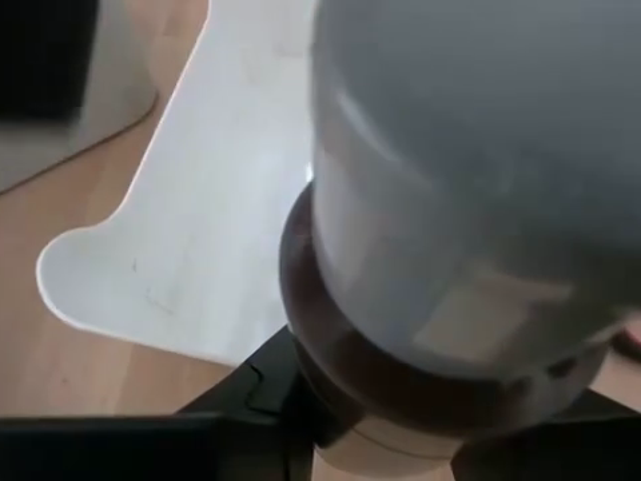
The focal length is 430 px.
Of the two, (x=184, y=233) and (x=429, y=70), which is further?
(x=184, y=233)

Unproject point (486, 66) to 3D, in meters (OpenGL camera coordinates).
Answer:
(0.016, 0.016, -0.040)

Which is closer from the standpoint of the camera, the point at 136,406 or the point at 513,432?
the point at 513,432

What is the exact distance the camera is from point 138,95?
0.756ft

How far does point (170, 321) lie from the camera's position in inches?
7.56

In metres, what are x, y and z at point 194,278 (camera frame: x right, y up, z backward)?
(-0.058, -0.018, -0.201)

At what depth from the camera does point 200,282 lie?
20.1 centimetres

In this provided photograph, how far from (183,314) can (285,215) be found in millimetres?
66

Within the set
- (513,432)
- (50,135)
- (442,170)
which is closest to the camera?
(442,170)

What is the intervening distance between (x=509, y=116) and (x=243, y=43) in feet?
0.742

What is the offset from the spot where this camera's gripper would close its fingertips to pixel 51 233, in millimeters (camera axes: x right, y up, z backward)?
(-148, 24, -110)

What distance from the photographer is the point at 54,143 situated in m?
0.218

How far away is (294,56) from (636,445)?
25.7cm

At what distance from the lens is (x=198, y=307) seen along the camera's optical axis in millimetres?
196

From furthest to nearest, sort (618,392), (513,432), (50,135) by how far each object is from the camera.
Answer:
1. (50,135)
2. (618,392)
3. (513,432)

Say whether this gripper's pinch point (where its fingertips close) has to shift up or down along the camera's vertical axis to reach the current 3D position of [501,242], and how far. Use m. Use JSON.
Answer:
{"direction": "up", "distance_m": 0.020}

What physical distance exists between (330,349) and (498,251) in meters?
0.030

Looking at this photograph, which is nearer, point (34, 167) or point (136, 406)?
point (136, 406)

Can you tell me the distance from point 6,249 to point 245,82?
0.150 meters

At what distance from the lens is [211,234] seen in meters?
0.211

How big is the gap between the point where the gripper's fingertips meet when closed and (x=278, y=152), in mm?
142

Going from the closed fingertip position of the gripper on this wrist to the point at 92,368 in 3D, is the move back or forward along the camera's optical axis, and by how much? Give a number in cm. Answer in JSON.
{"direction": "forward", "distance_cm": 8.1}

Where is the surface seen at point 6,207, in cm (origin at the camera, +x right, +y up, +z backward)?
(-16.4, 1.7, -22.6)

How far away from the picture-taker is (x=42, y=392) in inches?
7.34

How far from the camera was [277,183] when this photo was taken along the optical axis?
8.76 inches

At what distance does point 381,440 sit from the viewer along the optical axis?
2.69 inches

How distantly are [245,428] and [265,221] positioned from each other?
17.2 cm
